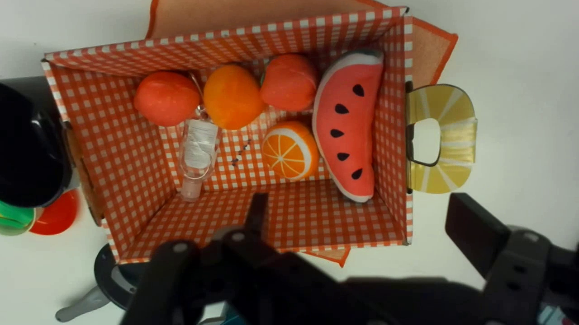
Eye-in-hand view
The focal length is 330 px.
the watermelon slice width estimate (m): 0.05
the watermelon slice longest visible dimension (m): 0.12
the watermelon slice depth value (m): 0.26
